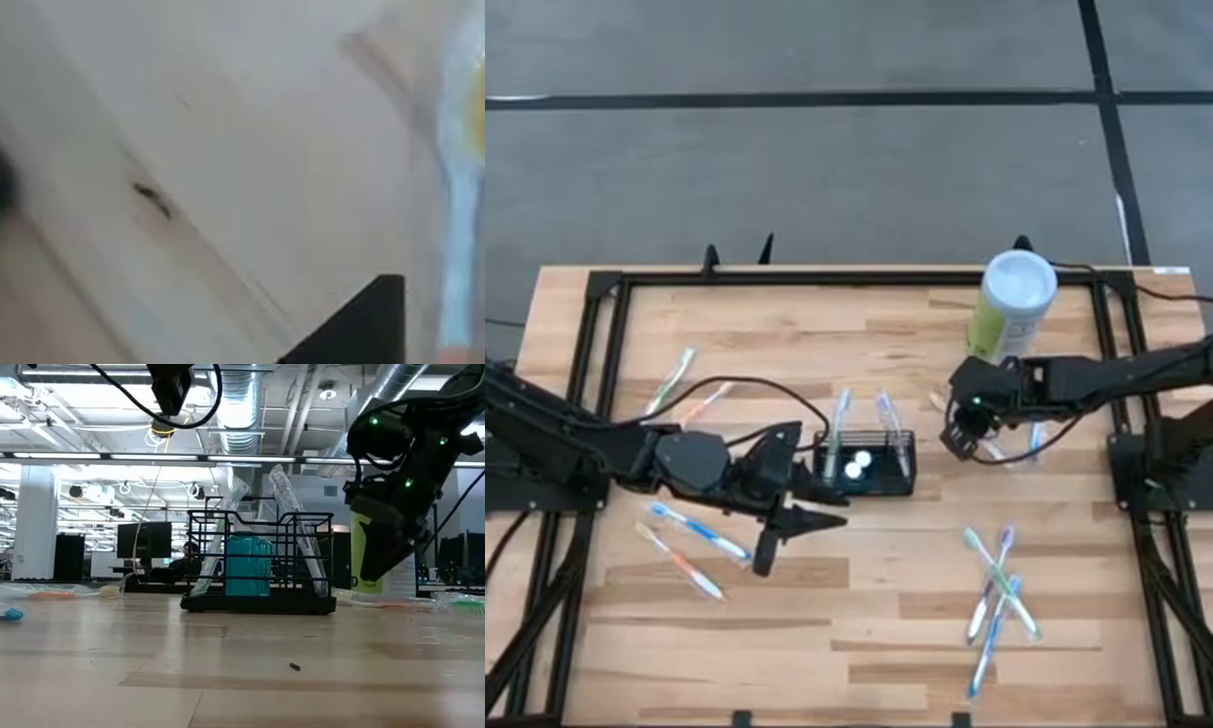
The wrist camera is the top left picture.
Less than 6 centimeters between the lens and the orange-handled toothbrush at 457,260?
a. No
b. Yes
a

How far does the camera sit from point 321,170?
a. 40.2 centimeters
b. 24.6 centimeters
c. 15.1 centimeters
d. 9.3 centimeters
c

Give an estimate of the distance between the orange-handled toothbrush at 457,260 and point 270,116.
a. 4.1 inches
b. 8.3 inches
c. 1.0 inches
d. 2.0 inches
d

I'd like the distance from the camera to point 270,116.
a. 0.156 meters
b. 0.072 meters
a

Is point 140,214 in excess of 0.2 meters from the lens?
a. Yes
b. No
b

